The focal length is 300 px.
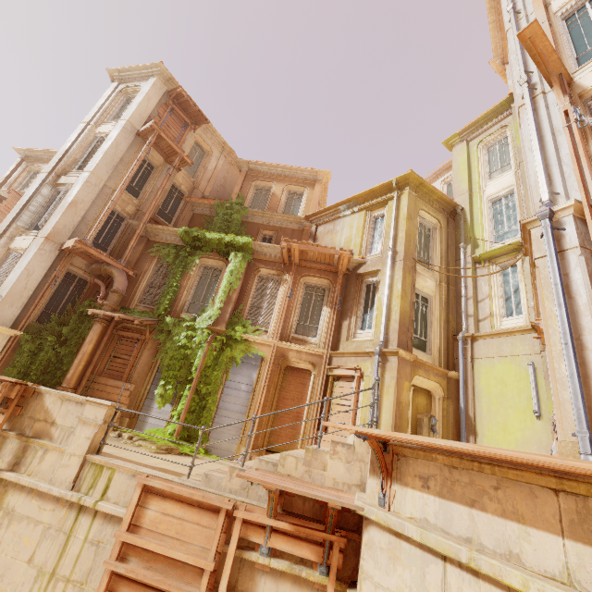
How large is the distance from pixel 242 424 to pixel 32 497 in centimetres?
648

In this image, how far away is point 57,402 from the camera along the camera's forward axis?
22.5ft

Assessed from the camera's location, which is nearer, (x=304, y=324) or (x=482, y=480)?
(x=482, y=480)

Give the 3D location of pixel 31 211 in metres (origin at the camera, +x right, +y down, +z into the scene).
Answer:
(-12.31, -3.95, 13.80)

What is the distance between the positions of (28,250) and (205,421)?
10202 millimetres

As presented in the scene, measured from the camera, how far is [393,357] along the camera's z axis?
10.3 meters

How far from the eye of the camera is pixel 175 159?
16422 mm

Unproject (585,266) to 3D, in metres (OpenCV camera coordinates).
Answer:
(4.92, -0.50, 5.04)

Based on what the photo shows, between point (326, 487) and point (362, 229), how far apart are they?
1182cm

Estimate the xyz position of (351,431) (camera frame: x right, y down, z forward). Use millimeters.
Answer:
(800, 1969, 4301)

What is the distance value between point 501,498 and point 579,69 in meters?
9.71

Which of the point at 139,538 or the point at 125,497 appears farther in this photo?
the point at 125,497

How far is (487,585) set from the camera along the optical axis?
3018 mm

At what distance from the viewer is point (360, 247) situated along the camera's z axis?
46.8ft

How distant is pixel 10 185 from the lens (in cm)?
2116

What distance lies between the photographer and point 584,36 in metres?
7.57

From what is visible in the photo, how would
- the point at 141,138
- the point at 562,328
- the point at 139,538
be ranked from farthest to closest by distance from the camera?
1. the point at 141,138
2. the point at 139,538
3. the point at 562,328

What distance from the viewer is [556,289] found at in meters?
4.96

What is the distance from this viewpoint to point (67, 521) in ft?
18.8

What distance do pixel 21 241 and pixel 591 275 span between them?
19.0 metres

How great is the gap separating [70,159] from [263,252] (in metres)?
11.2

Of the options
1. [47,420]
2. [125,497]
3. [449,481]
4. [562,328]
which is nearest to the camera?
[449,481]

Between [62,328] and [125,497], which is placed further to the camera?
[62,328]
